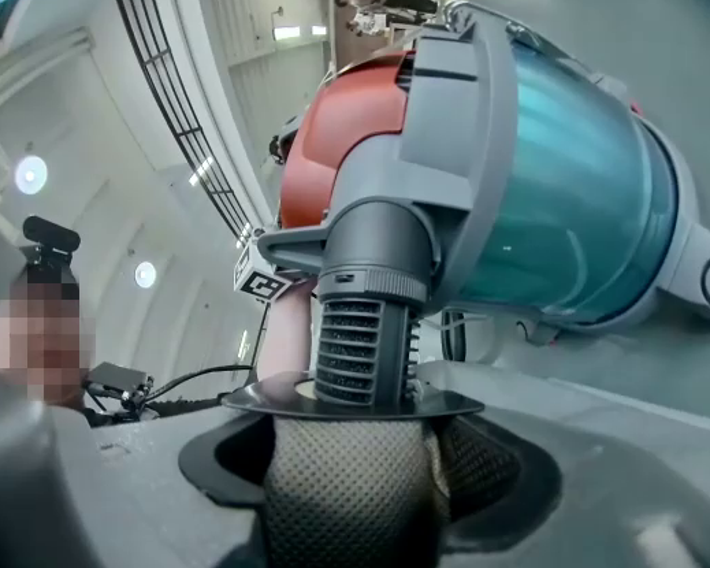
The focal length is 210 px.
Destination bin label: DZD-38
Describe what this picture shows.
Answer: A close wide-angle view shows what looks like a vacuum cleaner with a grey and red body and a clear teal bin, with a textured mesh pad in front and a person with a blurred face in a bright white room behind.
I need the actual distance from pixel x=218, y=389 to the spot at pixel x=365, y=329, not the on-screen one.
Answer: 7.81 meters.
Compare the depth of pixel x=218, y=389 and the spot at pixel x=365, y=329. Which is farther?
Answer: Pixel x=218, y=389.
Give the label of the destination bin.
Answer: DZD-38
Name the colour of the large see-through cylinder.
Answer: Teal blue
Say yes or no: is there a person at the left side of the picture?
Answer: Yes, a person with a blurred face is at the left.
